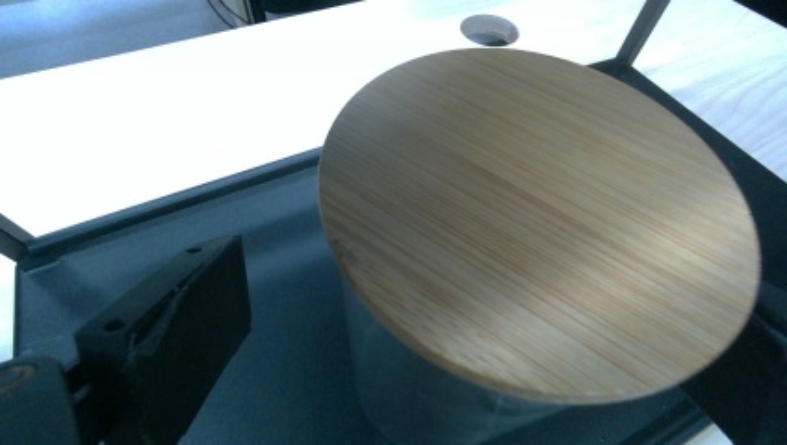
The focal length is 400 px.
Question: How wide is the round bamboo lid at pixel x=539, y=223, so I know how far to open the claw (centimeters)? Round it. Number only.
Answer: 6

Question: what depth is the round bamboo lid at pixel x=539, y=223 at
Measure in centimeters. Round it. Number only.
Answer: 6

